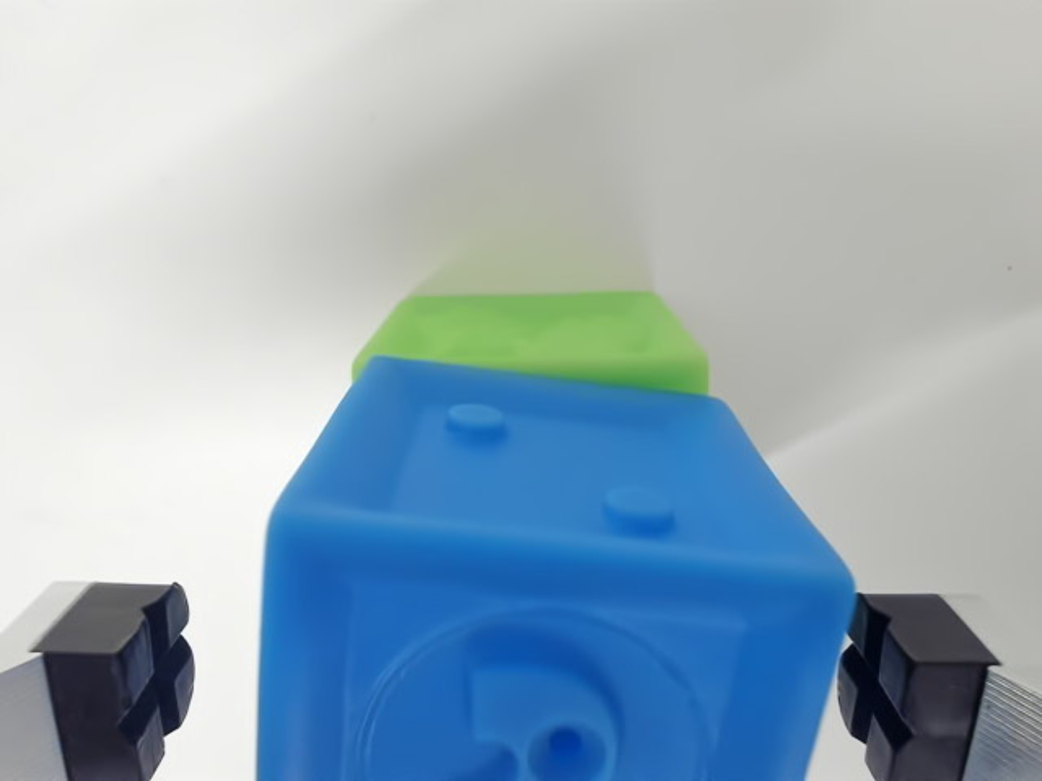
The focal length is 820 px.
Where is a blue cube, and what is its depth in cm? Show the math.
Location: (538, 578)
Edge pixels: (267, 569), (845, 569)
Size in pixels = 845 - 267 = 578 px
Actual size ≈ 5.3 cm
Depth = focal length × actual size / size in pixels = 820 × 5.3 / 578 = 7.5 cm
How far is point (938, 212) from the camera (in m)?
0.166
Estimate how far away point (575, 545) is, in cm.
7.7
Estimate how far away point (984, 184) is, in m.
0.164
